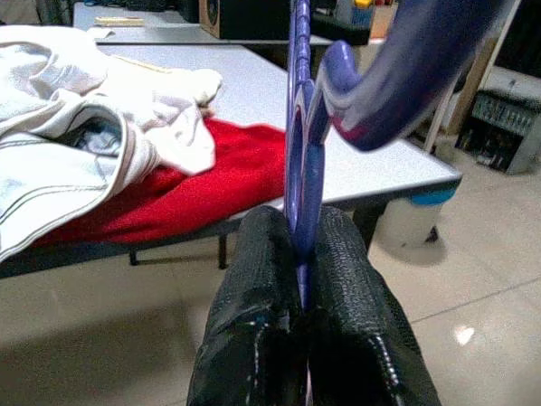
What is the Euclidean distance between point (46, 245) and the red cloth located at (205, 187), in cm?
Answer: 12.1 cm
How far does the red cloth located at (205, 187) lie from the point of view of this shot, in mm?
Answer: 301 mm
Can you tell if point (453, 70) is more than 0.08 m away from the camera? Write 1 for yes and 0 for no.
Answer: 0
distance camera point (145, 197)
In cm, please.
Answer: 27.7 cm
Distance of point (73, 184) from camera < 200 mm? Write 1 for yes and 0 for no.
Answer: 0
